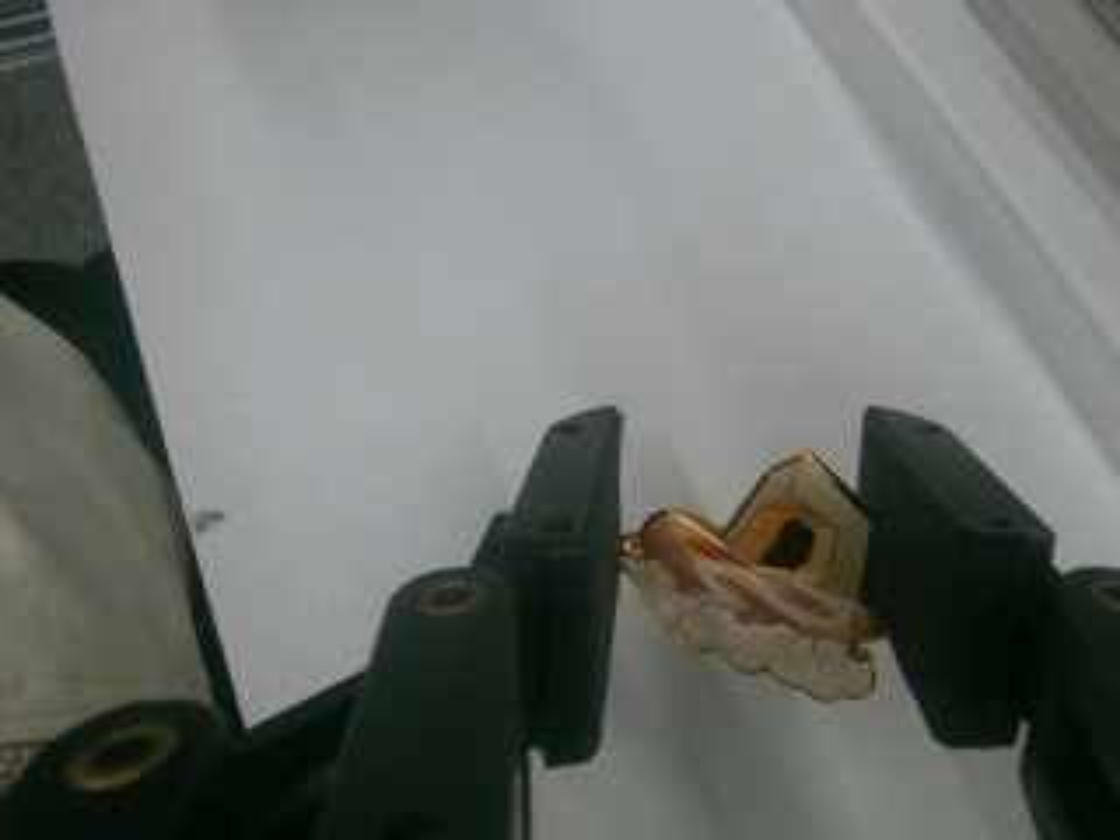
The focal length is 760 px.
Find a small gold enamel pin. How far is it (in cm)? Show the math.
Pixel: (747, 586)
Edge pixels: (679, 639), (862, 561)
Size in the image = √((862 − 679)² + (639 − 561)²) = 199 px
Actual size ≈ 2.3 cm
Depth = focal length × actual size / size in the image = 760 × 2.3 / 199 = 8.8 cm
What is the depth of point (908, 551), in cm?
7.9
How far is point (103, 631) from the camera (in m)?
0.128
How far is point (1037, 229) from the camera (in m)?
0.165
